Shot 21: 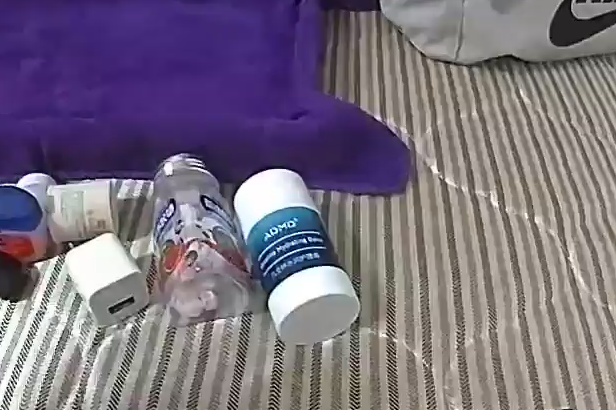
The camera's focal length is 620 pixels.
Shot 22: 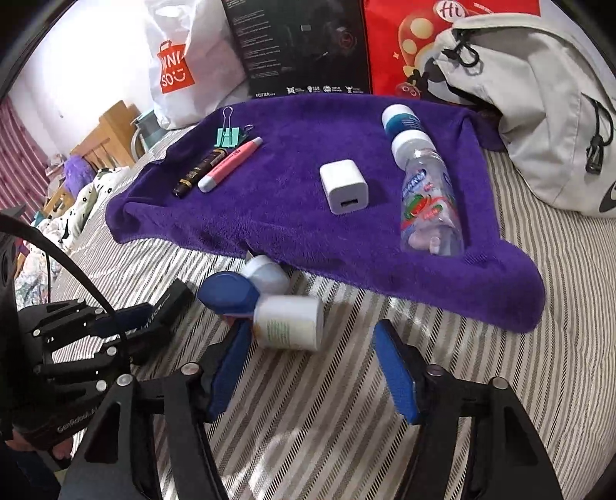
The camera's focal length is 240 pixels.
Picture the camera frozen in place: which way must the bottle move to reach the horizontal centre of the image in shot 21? Right.
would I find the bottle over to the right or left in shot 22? Right.
